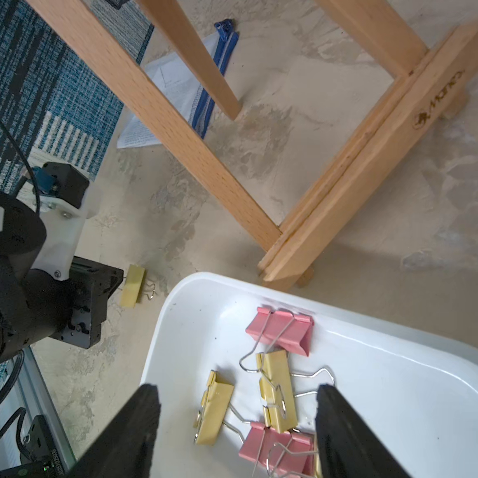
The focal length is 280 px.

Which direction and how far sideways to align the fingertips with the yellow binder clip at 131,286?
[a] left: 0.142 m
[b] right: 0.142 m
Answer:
a
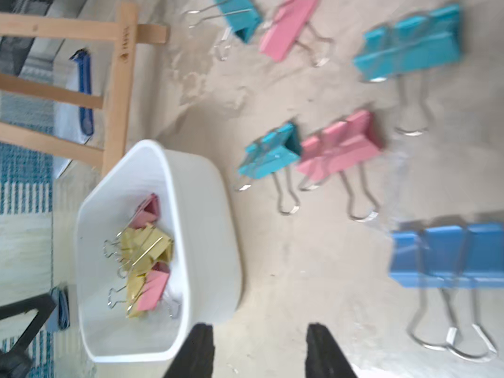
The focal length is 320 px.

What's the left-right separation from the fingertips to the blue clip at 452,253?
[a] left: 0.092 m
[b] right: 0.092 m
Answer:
b
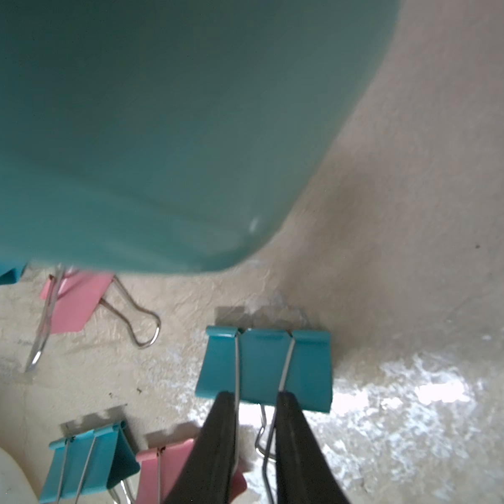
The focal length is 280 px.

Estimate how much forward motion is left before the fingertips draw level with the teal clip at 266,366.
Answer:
0.015 m
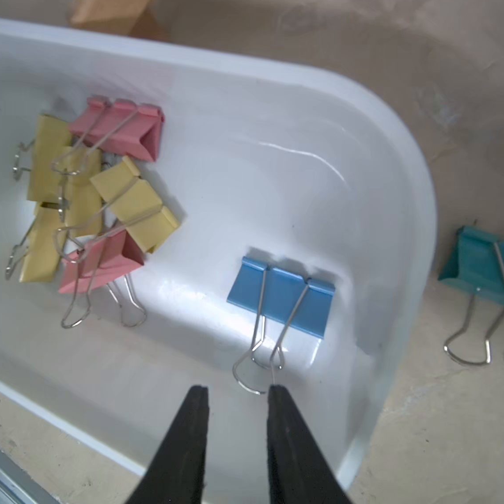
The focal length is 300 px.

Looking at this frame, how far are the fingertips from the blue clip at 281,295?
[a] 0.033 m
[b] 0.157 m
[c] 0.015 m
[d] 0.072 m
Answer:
d
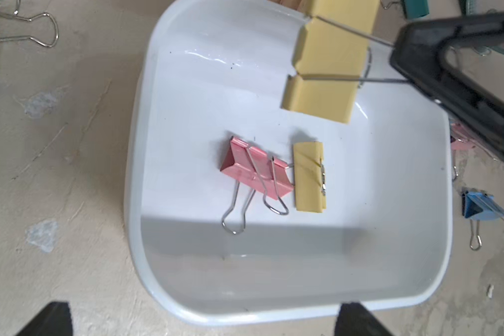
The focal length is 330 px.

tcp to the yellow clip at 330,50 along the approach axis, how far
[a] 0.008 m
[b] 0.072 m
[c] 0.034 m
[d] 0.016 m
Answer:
b
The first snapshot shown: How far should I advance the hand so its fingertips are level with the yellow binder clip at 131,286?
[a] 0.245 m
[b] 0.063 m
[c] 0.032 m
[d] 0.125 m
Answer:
a
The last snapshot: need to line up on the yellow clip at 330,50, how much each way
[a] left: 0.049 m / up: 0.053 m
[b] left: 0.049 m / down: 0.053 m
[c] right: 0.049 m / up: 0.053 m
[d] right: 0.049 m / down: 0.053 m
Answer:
c
